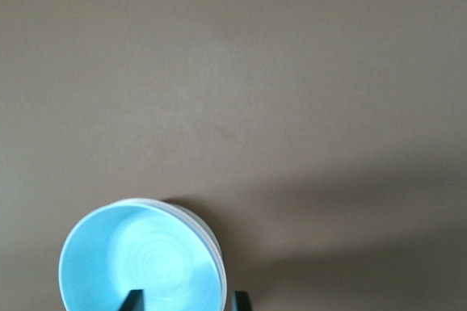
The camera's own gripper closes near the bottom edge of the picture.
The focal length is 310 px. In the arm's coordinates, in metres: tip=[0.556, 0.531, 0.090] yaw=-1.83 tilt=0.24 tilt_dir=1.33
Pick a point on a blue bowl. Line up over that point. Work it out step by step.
Blue bowl: at (148, 245)
Spot straight below the gripper: (223, 253)
Error right in the picture ~ -0.057 m
Error up in the picture ~ 0.010 m
Picture right, in the arm's axes = (cos(yaw), sin(yaw)) = (cos(-1.83), sin(-1.83)) = (-0.256, -0.967)
Picture up, in the arm's axes = (-sin(yaw), cos(yaw)) = (0.967, -0.256)
Move = error right * picture right + error up * picture up = -0.057 * (-0.256, -0.967) + 0.010 * (0.967, -0.256) = (0.024, 0.053) m
Target = tip + move = (0.556, 0.531) + (0.024, 0.053) = (0.580, 0.584) m
Distance to move = sqrt(0.024**2 + 0.053**2) = 0.058 m
Lined up already (within 0.02 m)? 0.058 >= 0.02, so no
